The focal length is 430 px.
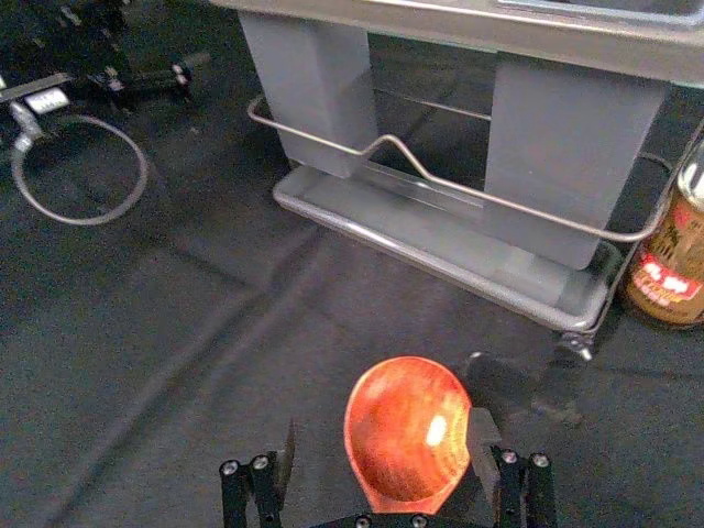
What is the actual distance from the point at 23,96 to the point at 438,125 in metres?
0.304

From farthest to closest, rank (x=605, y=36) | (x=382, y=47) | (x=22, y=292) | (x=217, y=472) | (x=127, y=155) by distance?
(x=382, y=47), (x=127, y=155), (x=22, y=292), (x=217, y=472), (x=605, y=36)

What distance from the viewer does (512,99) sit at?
6.84 inches

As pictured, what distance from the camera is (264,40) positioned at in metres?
0.234

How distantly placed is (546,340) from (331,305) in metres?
0.132

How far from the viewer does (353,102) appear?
0.253m

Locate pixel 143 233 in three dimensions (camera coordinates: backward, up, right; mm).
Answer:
(-348, 25, -168)

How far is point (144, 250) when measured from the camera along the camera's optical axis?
1.108 feet

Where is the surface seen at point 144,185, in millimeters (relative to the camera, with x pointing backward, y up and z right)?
(-382, 71, -183)

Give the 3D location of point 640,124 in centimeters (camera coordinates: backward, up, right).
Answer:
(-15.1, 4.9, 10.2)

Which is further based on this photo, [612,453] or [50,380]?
[50,380]

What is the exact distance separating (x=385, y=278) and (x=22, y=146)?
251 mm

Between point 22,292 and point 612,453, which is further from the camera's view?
point 22,292

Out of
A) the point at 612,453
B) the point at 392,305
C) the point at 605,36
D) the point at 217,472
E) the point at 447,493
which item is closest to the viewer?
the point at 605,36

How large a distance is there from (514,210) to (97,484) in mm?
271

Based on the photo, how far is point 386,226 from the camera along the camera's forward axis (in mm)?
309

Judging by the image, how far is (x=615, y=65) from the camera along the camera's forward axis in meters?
0.133

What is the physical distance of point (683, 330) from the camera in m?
0.241

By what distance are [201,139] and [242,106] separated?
5.8cm

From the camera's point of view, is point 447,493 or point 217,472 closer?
point 447,493

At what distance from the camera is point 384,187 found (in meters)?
0.329

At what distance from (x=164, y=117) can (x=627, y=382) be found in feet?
1.487

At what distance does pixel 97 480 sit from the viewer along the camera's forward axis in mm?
241
